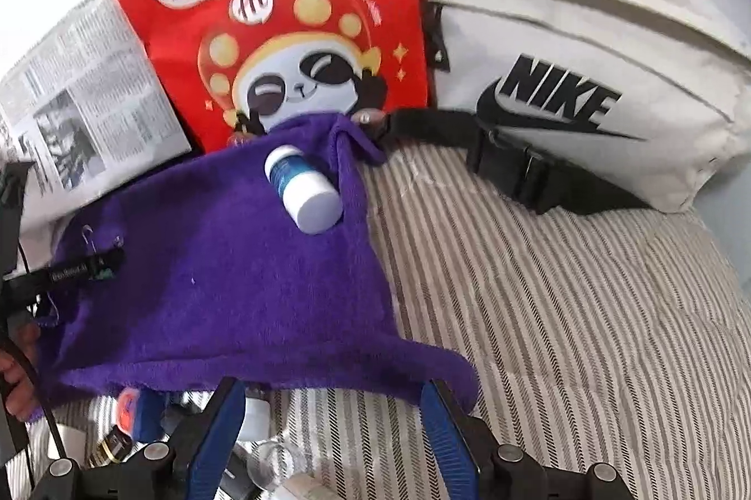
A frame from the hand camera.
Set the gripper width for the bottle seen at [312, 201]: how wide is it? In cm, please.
3.4 cm
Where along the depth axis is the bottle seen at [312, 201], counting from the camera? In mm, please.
220 mm
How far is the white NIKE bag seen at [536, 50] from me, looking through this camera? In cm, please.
16.6 cm
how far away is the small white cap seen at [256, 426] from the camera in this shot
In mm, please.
169 mm
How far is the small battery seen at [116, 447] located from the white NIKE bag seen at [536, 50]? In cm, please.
40.8 cm
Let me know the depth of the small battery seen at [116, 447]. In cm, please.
18.6 cm
